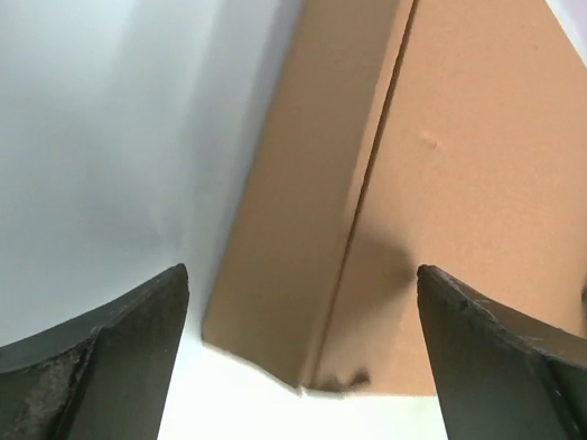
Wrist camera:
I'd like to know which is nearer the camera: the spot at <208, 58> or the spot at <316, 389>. The spot at <316, 389>.
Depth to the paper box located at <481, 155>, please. 16.0 cm.
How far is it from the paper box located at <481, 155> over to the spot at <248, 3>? 10.5 cm.
